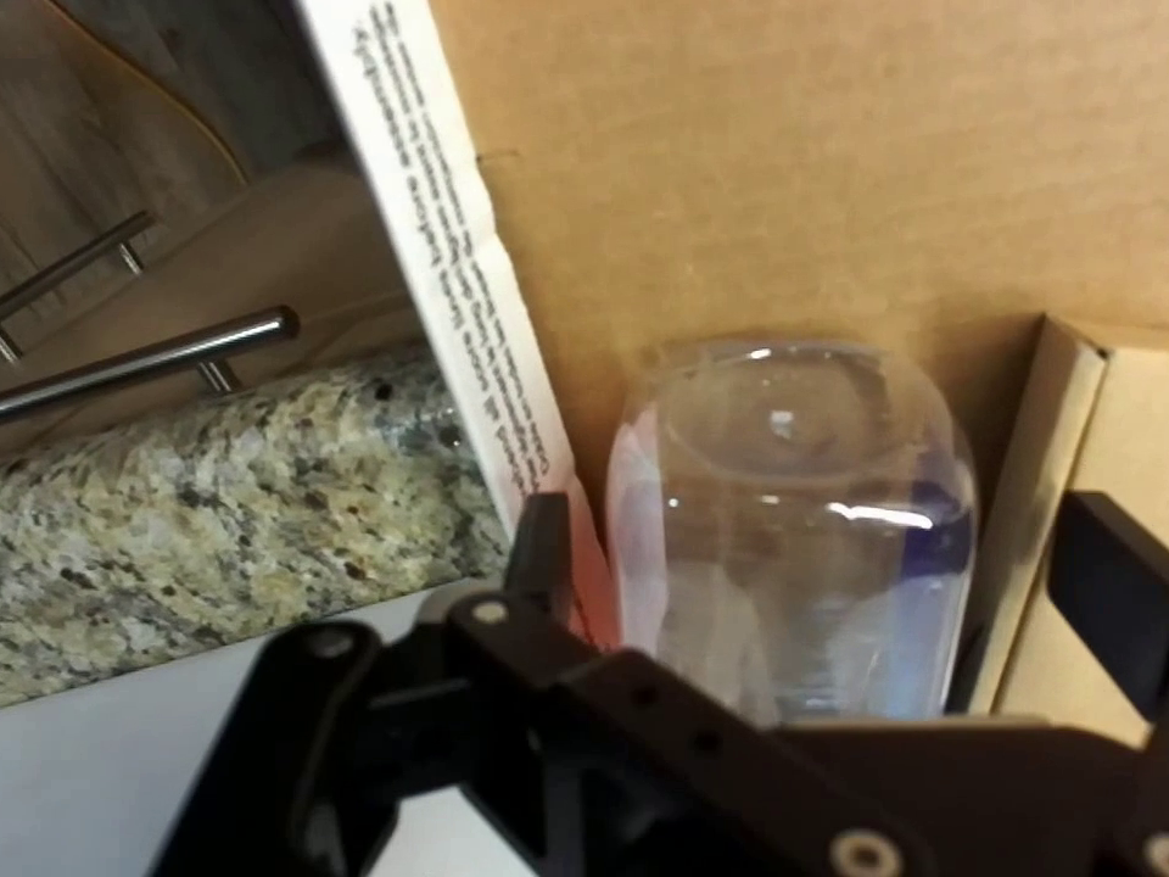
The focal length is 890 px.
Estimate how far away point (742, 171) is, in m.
0.163
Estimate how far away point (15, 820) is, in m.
0.219
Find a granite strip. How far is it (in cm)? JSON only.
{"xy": [263, 509], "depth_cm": 22.3}
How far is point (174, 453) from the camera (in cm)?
21.9
